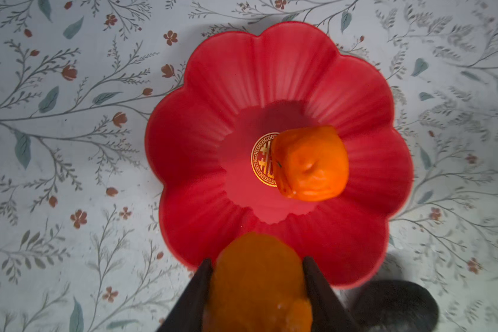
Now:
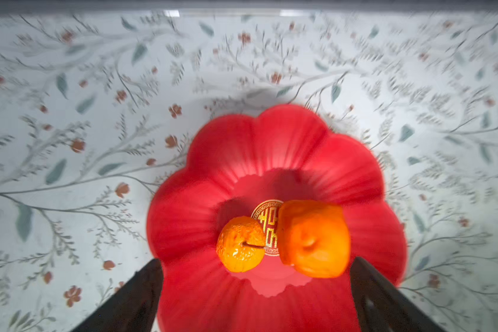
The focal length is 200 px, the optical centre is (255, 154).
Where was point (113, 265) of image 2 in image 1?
[116, 192]
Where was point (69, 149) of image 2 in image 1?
[61, 76]
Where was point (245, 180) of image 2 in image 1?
[247, 112]
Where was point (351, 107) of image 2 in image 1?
[361, 38]
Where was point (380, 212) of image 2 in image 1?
[387, 140]
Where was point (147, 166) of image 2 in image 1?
[143, 95]
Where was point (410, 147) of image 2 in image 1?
[423, 82]
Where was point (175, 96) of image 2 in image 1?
[170, 21]
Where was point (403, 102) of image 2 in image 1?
[420, 33]
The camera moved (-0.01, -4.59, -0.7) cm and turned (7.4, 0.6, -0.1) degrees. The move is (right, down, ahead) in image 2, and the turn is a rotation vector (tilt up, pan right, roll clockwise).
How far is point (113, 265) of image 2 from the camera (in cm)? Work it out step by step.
In image 1: (116, 192)
Lens distortion: small, but non-square pixels can throw off triangulation
Depth by eye ≈ 21.3 cm
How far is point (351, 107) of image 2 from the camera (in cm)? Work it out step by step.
In image 1: (361, 38)
Lens distortion: small, but non-square pixels can throw off triangulation
Depth by eye ≈ 29.5 cm
